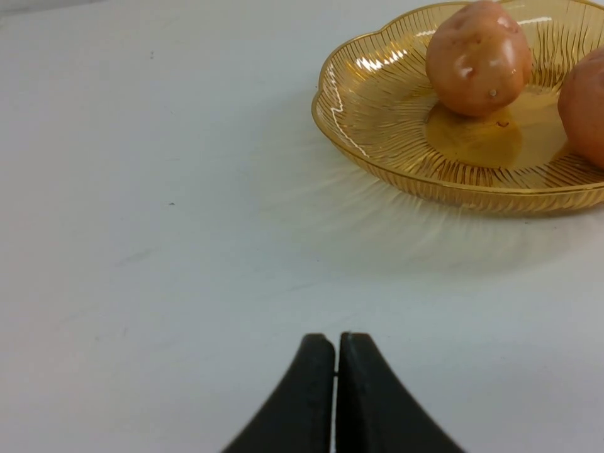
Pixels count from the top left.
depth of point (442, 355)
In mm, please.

256 mm

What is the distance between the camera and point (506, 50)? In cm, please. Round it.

35 cm

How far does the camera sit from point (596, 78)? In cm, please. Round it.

30 cm

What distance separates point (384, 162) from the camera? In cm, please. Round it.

36 cm

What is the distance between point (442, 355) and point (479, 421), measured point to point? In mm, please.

36 mm

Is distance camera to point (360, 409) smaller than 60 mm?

Nope

